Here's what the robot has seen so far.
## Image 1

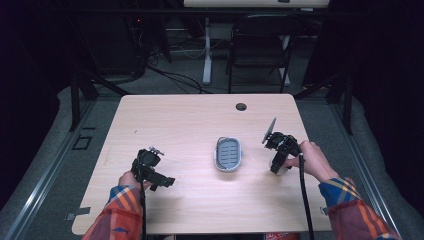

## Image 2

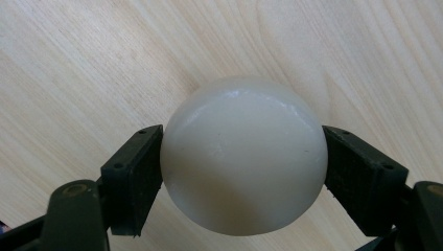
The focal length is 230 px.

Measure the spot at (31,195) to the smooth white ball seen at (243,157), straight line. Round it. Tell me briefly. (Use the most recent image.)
I get 0.18 m.
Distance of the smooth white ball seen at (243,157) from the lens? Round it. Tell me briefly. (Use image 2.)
That's 0.08 m.
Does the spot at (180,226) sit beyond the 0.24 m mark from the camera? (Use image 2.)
No
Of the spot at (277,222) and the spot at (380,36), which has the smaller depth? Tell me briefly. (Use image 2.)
The spot at (277,222) is in front.
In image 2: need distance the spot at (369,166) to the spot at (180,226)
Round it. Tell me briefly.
Estimated: 0.15 m.
